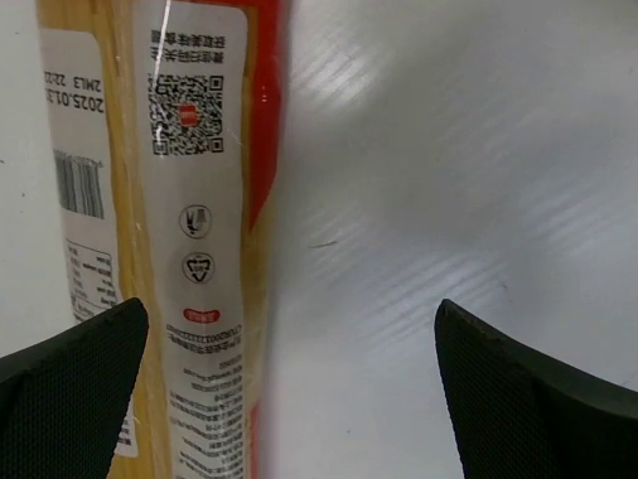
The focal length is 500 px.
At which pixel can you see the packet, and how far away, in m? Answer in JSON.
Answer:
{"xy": [175, 250], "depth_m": 0.153}

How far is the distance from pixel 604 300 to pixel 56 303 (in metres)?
0.223

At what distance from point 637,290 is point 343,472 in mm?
144

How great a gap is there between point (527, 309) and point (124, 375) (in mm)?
142

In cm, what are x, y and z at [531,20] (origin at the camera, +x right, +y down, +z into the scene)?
(6.4, -6.6, 15.2)

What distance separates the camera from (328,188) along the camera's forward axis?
179mm

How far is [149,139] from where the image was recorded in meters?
0.142

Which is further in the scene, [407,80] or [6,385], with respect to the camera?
[407,80]

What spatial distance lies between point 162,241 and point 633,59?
15.4 centimetres

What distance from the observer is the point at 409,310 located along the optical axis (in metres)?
0.192

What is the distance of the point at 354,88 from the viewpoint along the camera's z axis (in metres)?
0.166

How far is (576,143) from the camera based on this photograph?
16.2 centimetres

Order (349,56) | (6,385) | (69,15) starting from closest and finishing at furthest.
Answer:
(6,385) → (69,15) → (349,56)

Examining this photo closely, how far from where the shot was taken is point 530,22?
0.500 ft

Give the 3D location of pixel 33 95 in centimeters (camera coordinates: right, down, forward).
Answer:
(-10.7, -5.4, 18.3)

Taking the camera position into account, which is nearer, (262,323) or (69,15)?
(69,15)

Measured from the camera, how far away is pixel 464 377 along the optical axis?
118 mm

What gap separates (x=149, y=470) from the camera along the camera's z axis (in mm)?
198
